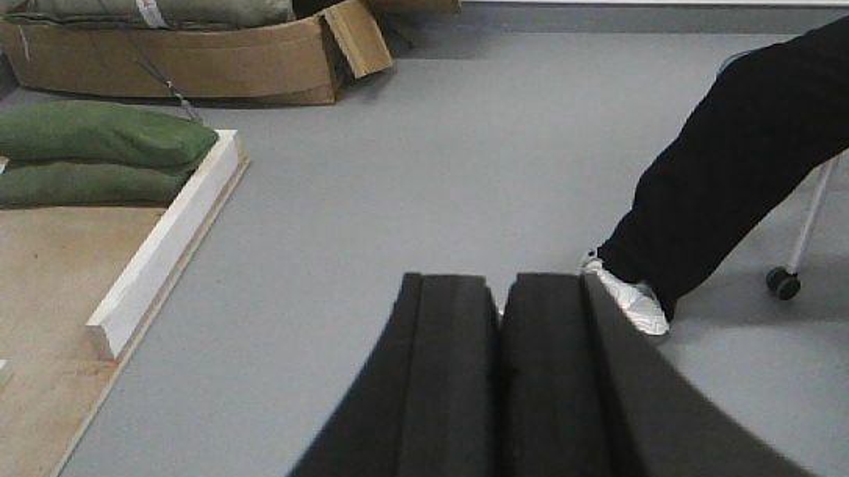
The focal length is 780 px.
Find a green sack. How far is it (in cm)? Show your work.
Position in the image: (57, 130)
Edges: (106, 161), (109, 103)
Apparent size = √((109 - 106)² + (161 - 103)²) = 58 px
True size ≈ 12.7 cm
Depth = focal length · true size / apparent size = 780 · 12.7 / 58 = 170.8 cm
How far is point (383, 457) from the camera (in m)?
0.082
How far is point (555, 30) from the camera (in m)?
2.560
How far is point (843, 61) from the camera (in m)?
1.159
